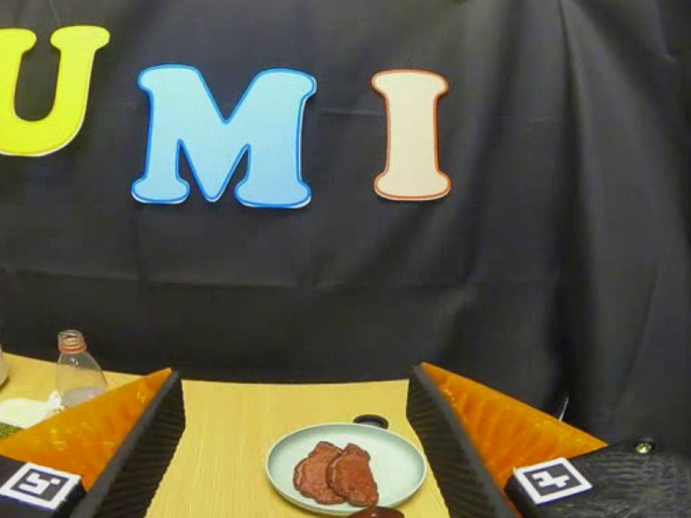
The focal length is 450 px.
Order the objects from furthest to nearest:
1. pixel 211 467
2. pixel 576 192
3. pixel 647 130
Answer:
pixel 576 192, pixel 647 130, pixel 211 467

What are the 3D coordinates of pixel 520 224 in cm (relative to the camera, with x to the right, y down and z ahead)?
(36.4, -7.0, 86.4)

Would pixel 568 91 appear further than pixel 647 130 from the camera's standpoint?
Yes

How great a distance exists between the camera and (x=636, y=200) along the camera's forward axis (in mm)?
696

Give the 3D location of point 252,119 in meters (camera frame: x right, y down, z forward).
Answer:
(-0.174, -0.298, 0.785)

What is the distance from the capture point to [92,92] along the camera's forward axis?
707 mm

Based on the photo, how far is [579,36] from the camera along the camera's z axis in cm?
76.6

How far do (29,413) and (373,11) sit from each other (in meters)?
1.05

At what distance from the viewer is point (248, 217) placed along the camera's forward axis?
815 millimetres

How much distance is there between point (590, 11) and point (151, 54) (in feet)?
3.19

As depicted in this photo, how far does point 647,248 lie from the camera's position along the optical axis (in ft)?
2.23

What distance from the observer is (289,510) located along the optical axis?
1.415 feet

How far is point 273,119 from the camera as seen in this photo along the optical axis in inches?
31.20

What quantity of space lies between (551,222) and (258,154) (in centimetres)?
62.0

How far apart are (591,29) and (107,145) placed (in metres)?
1.08

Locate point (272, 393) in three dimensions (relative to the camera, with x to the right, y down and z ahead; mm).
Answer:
(-116, 262, 707)

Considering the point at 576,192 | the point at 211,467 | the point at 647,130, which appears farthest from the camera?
the point at 576,192

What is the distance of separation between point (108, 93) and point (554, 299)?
1.03m

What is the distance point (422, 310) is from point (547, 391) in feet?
1.18

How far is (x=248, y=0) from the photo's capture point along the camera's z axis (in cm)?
73.7

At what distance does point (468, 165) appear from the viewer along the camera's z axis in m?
0.86

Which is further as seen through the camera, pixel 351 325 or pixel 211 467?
pixel 351 325
